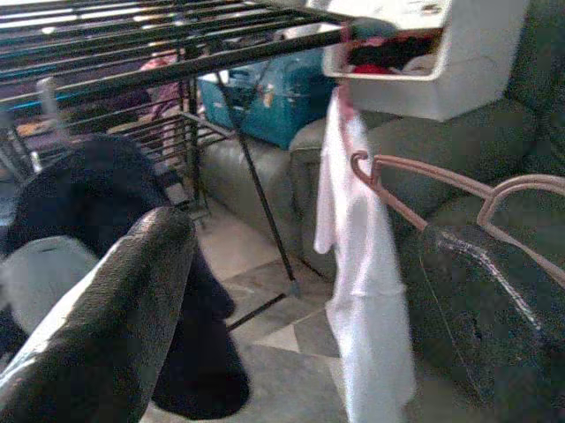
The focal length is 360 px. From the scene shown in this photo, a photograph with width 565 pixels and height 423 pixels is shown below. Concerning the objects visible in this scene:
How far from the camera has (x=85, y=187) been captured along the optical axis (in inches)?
11.89

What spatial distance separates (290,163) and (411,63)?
1.281 feet

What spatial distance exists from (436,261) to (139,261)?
7.0 cm

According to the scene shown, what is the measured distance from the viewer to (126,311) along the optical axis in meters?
0.061

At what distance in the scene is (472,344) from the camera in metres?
0.076

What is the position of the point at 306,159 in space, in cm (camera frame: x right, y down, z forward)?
(5.0, -13.1, 93.7)

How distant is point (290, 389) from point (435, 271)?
36.57 inches

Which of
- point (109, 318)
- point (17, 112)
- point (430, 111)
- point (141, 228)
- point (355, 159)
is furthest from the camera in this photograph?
point (430, 111)

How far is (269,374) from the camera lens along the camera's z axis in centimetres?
94.7

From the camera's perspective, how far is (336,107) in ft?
2.119

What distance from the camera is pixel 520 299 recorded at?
62 mm

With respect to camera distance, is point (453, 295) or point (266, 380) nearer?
point (453, 295)

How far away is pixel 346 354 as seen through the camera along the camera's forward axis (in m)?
0.557

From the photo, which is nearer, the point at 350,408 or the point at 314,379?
the point at 350,408

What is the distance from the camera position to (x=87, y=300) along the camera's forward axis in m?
0.060

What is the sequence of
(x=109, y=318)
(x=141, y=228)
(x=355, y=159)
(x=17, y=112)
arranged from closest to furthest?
(x=109, y=318)
(x=141, y=228)
(x=17, y=112)
(x=355, y=159)

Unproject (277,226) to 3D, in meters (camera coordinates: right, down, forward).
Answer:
(-0.031, 0.055, 1.142)

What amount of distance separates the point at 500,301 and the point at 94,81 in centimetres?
34.5

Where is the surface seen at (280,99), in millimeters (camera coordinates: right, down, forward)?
(-20, -304, 993)

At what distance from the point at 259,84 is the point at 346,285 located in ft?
2.341

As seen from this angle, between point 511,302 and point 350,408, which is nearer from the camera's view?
point 511,302

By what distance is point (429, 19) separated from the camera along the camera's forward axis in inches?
28.42
